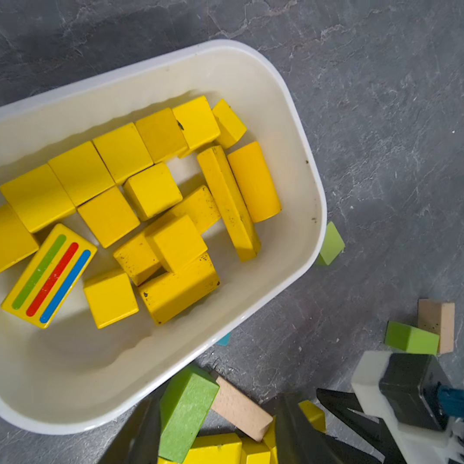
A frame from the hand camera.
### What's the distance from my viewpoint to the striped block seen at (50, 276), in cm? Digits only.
18.0

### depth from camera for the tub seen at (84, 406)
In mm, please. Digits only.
171

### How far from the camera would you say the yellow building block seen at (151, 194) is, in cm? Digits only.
20.5

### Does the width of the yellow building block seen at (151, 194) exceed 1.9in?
no

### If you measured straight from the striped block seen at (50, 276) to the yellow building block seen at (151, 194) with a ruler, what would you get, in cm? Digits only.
8.1

